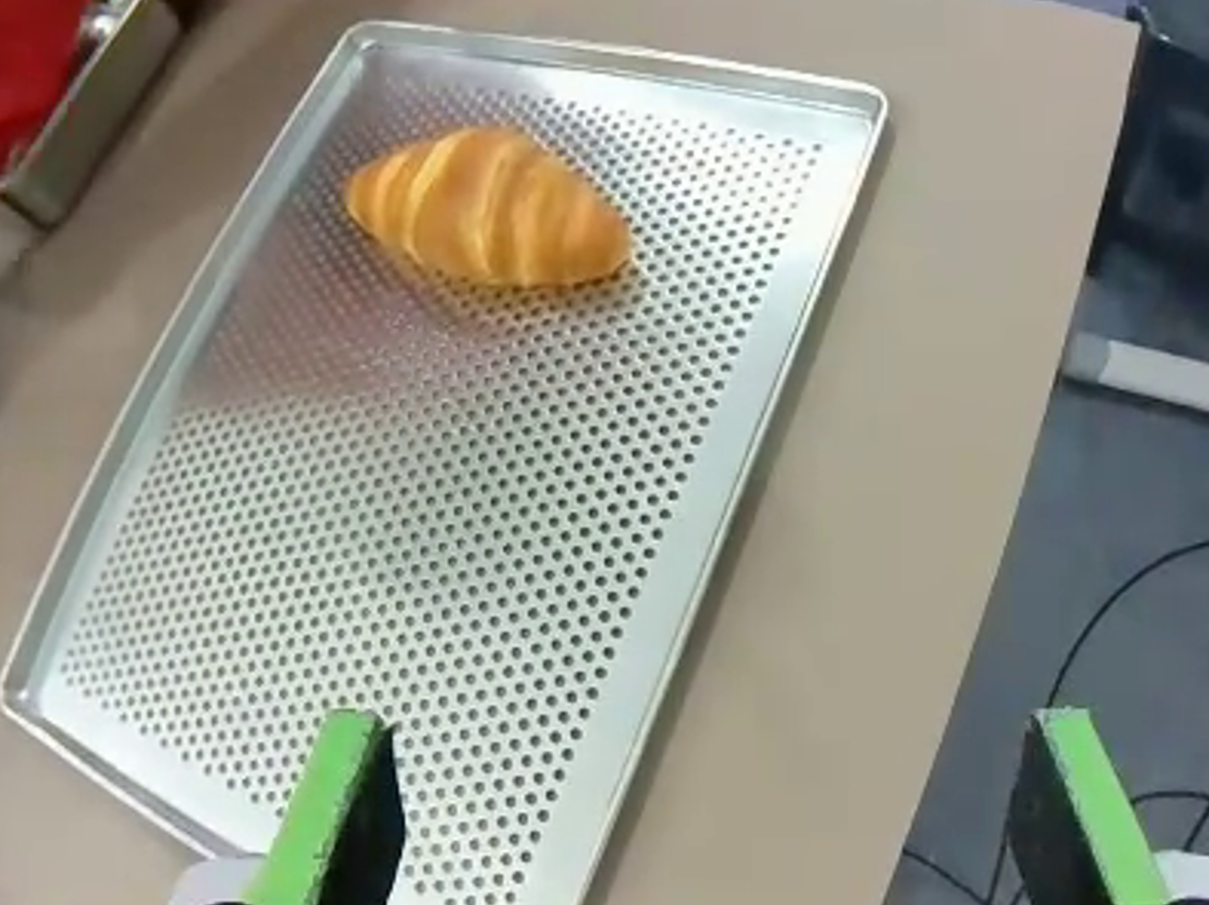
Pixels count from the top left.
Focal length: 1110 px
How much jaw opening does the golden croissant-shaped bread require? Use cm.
6.9cm.
